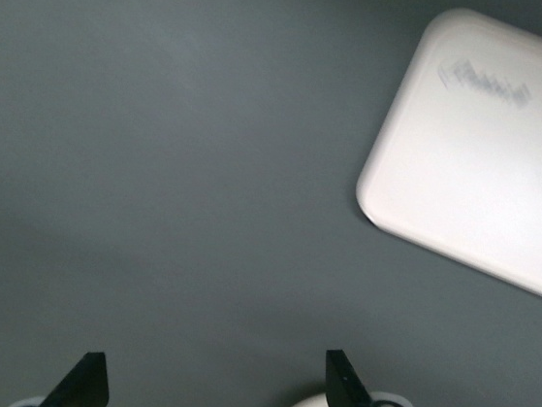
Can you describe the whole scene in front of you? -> I'm looking at a plain, dark grey surface with a flat white object with rounded corners coming in from the right, with a smudged mark on it. Two dark gripper fingers show at the bottom edge, and there's a bit of something pale next to the right one. The rest of the surface in view is empty.
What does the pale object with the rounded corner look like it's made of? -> It looks like smooth, hard plastic.
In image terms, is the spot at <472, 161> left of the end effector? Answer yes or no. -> no
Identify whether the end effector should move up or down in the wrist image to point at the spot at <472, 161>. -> up
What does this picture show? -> It shows a grey surface with part of a white, round-cornered object on the right and the dark tips of my gripper along the bottom.
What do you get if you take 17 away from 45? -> Taking 17 away from 45 leaves 28.
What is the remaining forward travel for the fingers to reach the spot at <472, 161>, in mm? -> about 229 mm
